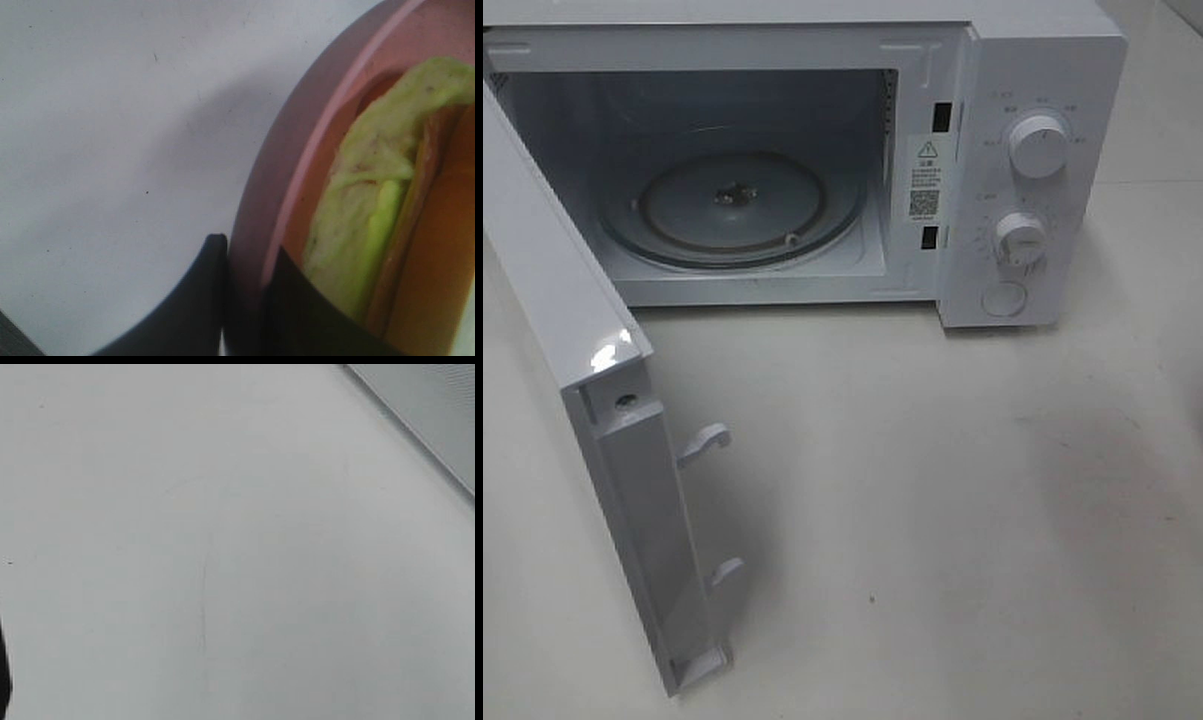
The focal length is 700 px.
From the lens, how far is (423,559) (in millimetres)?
432

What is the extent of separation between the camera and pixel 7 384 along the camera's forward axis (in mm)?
518

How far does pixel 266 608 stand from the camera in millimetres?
413

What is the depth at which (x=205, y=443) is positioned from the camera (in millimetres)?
486

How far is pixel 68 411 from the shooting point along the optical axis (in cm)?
50.3

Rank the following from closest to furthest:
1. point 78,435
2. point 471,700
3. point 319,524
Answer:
point 471,700 < point 319,524 < point 78,435

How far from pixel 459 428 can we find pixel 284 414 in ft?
0.440

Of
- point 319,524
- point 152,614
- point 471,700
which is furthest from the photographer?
point 319,524

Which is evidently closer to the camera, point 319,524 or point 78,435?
point 319,524

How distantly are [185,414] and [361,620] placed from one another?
0.200 meters

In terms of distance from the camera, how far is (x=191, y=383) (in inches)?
20.50

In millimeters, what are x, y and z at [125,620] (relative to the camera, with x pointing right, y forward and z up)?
(-64, 409, -44)

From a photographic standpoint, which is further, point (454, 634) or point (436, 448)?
point (436, 448)

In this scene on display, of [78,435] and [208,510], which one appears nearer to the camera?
[208,510]

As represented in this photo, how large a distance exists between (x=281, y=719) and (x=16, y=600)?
0.167 meters

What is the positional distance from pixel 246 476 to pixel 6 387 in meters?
0.191

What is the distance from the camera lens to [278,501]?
1.502ft

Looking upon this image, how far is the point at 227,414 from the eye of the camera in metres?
0.503

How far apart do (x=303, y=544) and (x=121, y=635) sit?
123 millimetres

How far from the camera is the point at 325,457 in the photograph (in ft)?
1.573

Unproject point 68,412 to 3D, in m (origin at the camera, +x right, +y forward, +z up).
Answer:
(-0.119, 0.502, 0.092)

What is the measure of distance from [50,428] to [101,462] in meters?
0.049

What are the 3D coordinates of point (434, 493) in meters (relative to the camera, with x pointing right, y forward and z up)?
(0.132, 0.461, 0.032)
